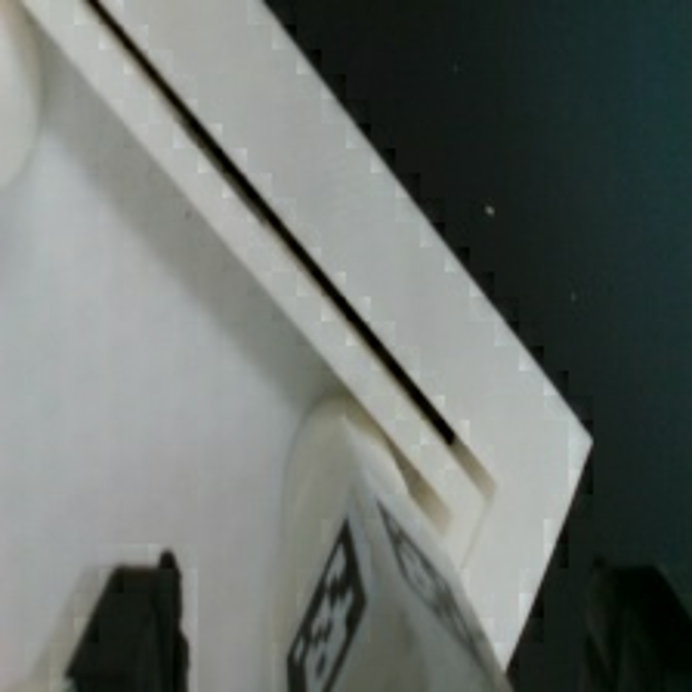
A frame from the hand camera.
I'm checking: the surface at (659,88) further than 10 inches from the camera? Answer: no
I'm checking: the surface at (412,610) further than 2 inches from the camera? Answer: yes
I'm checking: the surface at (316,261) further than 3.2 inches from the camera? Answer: yes
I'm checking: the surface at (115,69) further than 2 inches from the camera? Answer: yes
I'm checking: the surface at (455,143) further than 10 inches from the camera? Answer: no
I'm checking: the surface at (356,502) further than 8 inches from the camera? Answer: no
